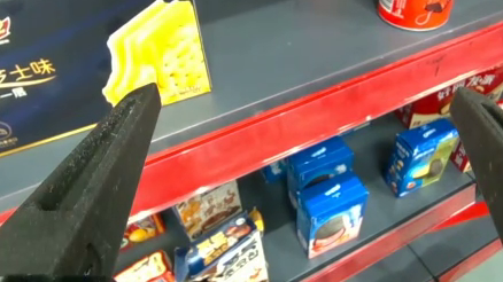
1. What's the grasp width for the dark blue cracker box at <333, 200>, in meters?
around 0.115 meters
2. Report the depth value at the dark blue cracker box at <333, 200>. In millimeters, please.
around 522 millimeters
